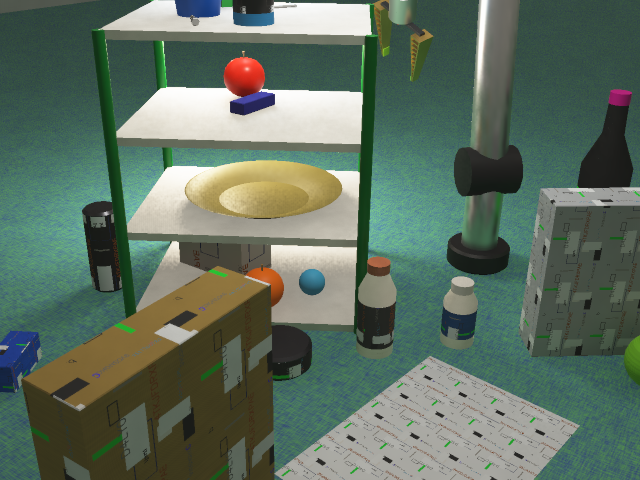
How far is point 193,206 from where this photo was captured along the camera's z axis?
1063 millimetres

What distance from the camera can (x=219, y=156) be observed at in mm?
1702

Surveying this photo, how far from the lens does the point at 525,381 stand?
929 millimetres

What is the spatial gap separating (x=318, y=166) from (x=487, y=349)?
764 millimetres

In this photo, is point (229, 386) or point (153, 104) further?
point (153, 104)

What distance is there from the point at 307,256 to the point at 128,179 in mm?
544

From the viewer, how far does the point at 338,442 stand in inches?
32.34

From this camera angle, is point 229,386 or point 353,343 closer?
point 229,386

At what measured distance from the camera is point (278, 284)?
3.412 feet

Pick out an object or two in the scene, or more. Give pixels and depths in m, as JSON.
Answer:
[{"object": "bottle", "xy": [376, 310], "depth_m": 0.937}]

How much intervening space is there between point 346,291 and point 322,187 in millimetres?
163

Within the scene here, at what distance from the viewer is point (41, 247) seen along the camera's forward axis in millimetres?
1259

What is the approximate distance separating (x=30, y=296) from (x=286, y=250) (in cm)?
41.1

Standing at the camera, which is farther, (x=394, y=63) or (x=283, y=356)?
(x=394, y=63)

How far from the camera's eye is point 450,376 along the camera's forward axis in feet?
3.07

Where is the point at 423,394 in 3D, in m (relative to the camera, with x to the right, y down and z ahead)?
(0.129, 0.192, 0.902)

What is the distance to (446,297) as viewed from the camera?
98.2 centimetres

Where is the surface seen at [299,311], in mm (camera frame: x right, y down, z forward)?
(-30, 104, 1056)
